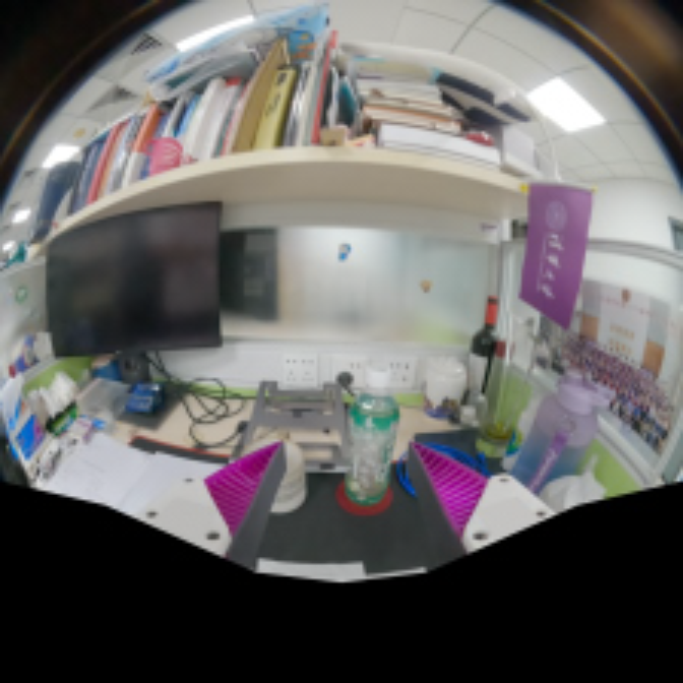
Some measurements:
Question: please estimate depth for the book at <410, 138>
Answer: Approximately 26.6 cm.

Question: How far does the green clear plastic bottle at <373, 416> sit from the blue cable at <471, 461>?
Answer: Approximately 26.8 cm.

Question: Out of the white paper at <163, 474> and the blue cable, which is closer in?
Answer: The white paper.

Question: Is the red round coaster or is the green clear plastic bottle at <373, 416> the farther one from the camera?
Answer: The red round coaster.

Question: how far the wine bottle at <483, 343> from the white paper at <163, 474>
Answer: Approximately 68.9 cm.

